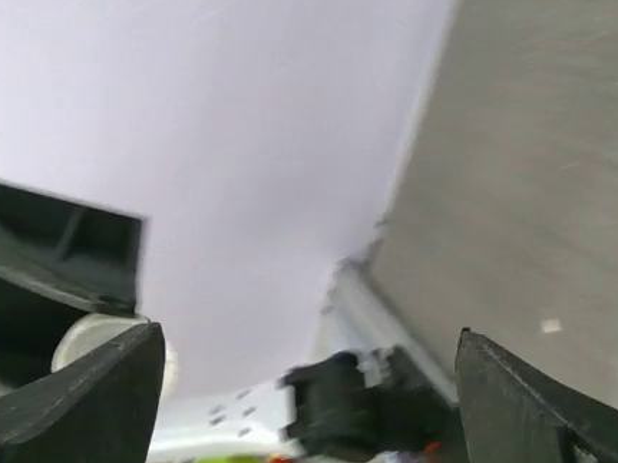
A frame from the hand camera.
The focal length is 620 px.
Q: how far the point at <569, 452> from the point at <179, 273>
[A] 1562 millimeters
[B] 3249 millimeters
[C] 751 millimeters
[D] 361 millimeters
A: C
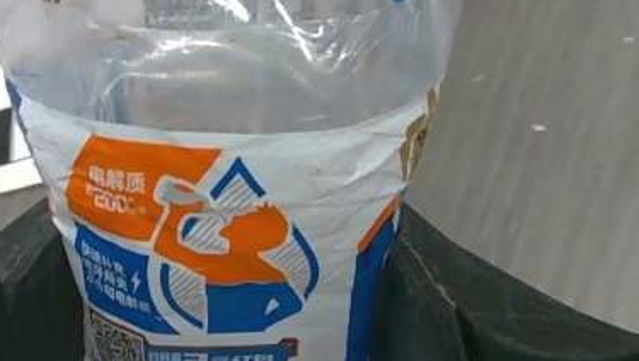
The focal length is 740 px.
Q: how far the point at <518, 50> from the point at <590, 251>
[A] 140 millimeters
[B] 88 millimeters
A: B
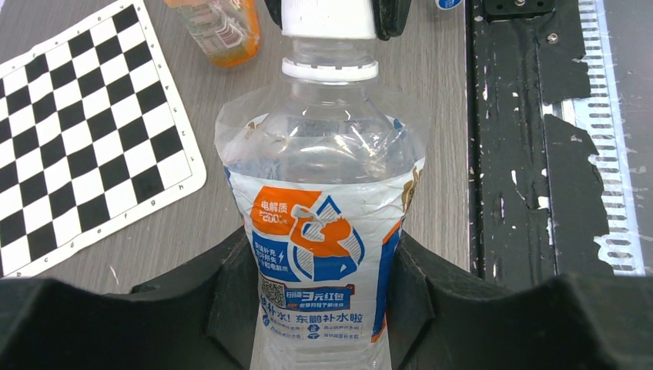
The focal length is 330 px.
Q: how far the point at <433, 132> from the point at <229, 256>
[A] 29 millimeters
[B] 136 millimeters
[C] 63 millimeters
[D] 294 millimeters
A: D
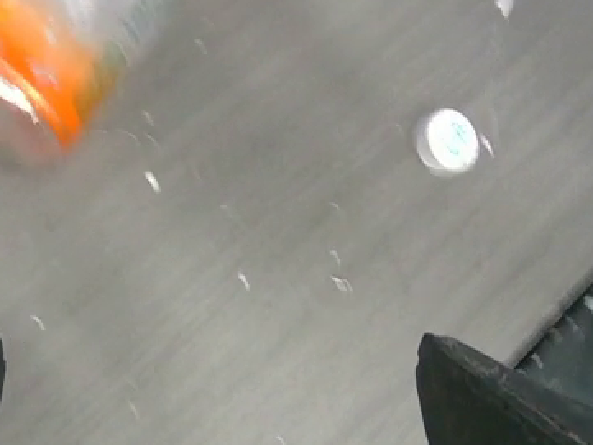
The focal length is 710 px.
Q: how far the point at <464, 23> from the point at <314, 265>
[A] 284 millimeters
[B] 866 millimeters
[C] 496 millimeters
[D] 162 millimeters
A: D
